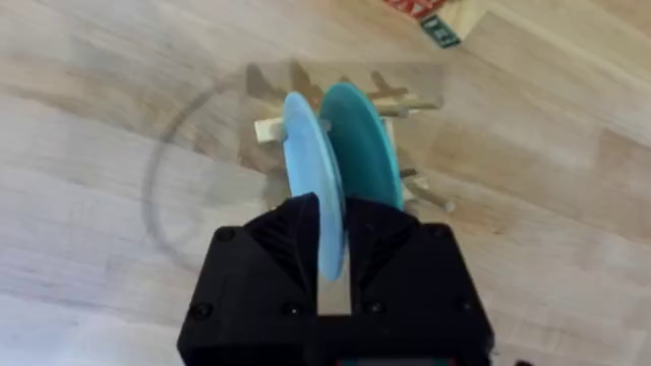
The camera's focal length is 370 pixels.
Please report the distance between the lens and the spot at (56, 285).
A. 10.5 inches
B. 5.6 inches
A
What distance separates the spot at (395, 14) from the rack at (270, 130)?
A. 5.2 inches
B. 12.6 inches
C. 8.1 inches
A
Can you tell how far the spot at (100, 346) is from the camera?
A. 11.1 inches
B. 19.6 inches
A
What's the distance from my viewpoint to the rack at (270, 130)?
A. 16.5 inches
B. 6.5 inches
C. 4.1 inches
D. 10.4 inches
D
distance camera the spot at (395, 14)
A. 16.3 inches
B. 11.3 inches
B
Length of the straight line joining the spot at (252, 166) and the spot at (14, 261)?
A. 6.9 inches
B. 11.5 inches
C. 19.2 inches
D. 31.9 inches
A
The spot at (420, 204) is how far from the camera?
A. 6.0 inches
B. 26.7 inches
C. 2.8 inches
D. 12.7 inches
D
